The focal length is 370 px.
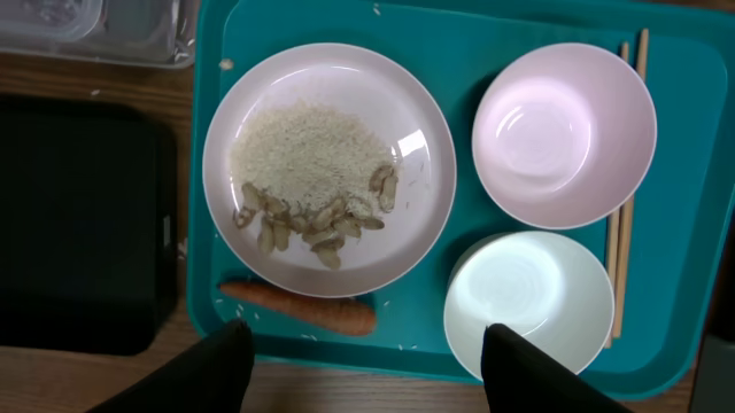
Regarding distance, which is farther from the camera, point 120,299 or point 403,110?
point 120,299

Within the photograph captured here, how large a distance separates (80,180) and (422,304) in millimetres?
294

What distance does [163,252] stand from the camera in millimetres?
281

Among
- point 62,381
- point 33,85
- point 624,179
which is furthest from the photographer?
point 62,381

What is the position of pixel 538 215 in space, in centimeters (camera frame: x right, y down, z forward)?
(12.2, 0.5, 26.7)

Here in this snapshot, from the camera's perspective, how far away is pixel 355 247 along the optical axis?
301mm

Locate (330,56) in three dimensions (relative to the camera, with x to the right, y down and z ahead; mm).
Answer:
(-28, -109, 268)

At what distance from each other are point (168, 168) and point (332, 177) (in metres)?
0.128

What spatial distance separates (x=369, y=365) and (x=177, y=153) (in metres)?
0.231

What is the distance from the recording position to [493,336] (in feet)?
0.292

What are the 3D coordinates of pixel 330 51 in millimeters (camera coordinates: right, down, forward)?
(-27, -111, 264)

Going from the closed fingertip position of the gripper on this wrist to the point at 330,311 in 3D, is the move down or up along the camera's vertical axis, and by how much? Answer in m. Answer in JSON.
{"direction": "down", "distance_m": 0.047}

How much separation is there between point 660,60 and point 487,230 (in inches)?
7.09

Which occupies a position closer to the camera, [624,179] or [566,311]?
[624,179]

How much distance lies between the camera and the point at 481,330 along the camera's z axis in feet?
1.005

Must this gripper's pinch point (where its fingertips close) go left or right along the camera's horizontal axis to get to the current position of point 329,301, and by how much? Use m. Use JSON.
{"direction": "left", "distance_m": 0.030}

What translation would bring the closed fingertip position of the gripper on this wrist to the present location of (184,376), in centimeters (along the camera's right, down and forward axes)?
(-3.1, -0.5, -3.2)

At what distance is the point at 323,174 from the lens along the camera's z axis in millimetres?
280

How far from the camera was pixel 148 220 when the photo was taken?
11.88 inches

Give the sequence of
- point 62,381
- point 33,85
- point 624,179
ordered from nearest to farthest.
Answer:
point 624,179
point 33,85
point 62,381

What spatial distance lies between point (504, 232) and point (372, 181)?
114 mm

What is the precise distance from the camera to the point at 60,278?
0.310 meters

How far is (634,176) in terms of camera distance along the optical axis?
249 mm

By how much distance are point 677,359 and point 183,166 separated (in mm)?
432

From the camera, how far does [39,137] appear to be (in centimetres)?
29.1

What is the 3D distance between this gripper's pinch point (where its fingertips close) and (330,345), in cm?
23.8
